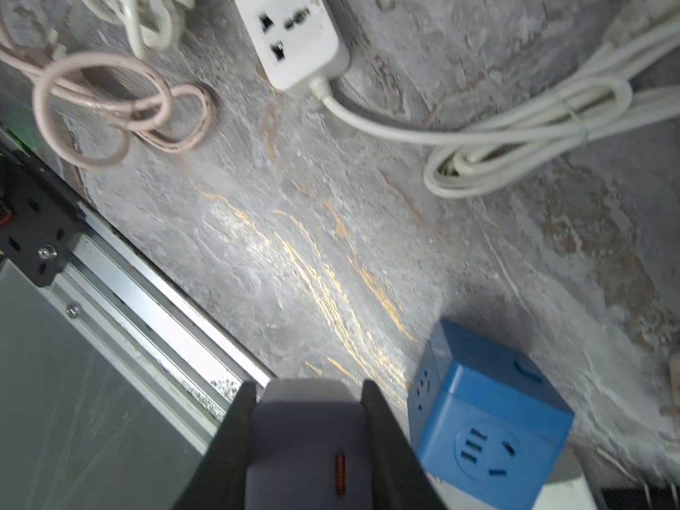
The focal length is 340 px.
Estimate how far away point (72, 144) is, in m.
0.28
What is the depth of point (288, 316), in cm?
25.0
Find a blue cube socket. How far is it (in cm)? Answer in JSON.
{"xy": [490, 417], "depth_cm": 16.7}
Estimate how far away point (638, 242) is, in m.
0.20
